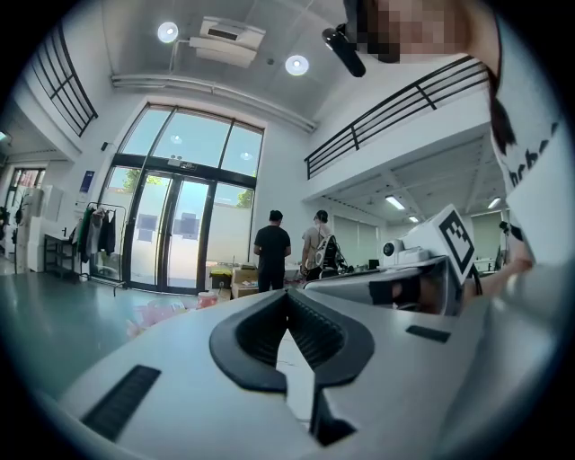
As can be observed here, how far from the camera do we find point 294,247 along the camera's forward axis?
2.995m

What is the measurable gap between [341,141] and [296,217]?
2.018m

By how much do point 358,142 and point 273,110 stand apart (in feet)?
7.793

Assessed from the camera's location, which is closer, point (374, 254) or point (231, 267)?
point (231, 267)

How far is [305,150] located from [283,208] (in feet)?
6.503

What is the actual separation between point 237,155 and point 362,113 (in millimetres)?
2887

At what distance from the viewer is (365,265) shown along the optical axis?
4518 millimetres

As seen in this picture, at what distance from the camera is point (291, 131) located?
3.487m

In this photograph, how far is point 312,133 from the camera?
3567 mm

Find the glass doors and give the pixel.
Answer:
(172, 234)

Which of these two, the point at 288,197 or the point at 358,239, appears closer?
the point at 288,197

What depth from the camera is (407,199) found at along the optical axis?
9.999ft

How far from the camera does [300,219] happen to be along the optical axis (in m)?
3.192

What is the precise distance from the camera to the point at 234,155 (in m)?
2.876

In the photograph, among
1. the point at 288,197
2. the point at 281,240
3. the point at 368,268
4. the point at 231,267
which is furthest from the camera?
the point at 368,268

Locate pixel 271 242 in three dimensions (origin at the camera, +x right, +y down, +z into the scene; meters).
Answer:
(-0.170, 0.210, 1.675)

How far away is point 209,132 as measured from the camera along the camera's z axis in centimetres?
262.7

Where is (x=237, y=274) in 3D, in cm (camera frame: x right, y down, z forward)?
(-78.3, 80.9, 208.3)
